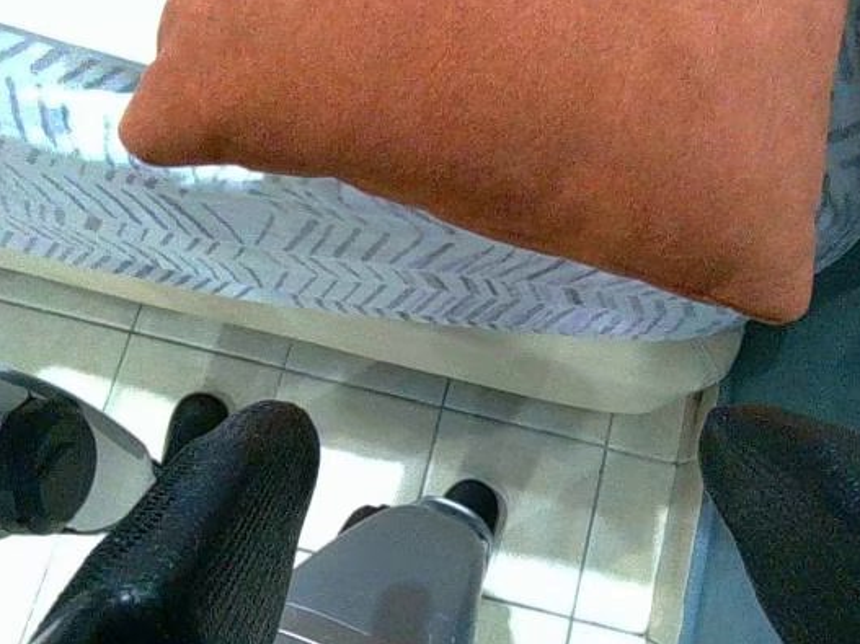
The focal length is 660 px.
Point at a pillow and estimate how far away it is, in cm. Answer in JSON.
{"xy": [625, 134], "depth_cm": 19.6}
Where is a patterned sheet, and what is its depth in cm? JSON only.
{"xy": [46, 183], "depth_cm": 37.2}
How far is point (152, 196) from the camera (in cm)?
35.5
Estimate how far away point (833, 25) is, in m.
0.206
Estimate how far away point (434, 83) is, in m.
0.191
